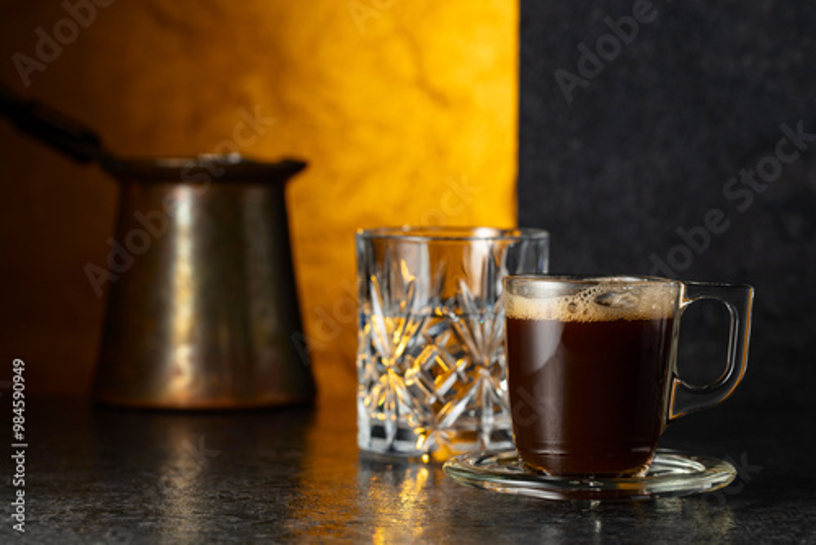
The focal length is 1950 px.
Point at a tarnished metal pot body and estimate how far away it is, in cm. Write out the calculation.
Pixel: (203, 291)
Edges: (199, 408), (206, 163)
Size in pixels = √((206 - 199)² + (408 - 163)²) = 245 px
Actual size ≈ 12.4 cm
Depth = focal length · actual size / size in pixels = 1950 · 12.4 / 245 = 98.7 cm
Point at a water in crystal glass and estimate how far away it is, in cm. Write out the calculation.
Pixel: (436, 336)
Edges: (416, 456), (454, 229)
Size in pixels = √((454 - 416)² + (456 - 229)²) = 230 px
Actual size ≈ 10.0 cm
Depth = focal length · actual size / size in pixels = 1950 · 10.0 / 230 = 84.8 cm
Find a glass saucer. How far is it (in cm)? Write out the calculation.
Pixel: (591, 488)
Edges: (444, 469), (731, 478)
Size in pixels = √((731 - 444)² + (478 - 469)²) = 287 px
Actual size ≈ 10.9 cm
Depth = focal length · actual size / size in pixels = 1950 · 10.9 / 287 = 74.1 cm
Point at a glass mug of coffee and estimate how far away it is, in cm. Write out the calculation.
Pixel: (606, 369)
Edges: (511, 415), (753, 294)
Size in pixels = √((753 - 511)² + (415 - 294)²) = 271 px
Actual size ≈ 10.5 cm
Depth = focal length · actual size / size in pixels = 1950 · 10.5 / 271 = 75.6 cm
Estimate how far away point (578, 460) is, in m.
0.76
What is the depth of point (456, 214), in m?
1.09
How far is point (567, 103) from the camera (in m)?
1.04
